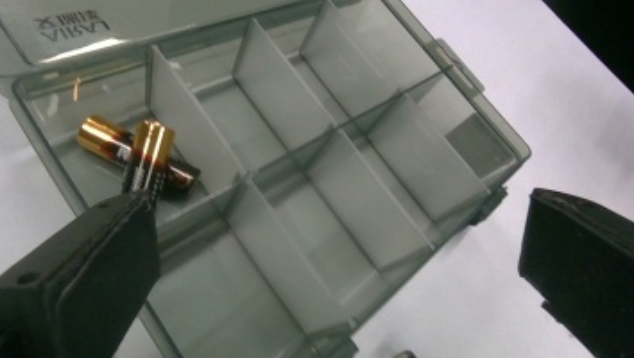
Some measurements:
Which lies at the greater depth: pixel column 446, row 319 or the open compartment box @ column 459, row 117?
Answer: open compartment box @ column 459, row 117
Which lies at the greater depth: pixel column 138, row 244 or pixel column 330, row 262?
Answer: pixel column 330, row 262
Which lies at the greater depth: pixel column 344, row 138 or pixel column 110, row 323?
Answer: pixel column 344, row 138
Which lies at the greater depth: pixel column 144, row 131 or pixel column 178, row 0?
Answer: pixel column 178, row 0
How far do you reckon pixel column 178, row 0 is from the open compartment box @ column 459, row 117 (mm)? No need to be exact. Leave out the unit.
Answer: 173
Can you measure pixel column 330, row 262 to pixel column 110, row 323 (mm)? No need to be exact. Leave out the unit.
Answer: 124
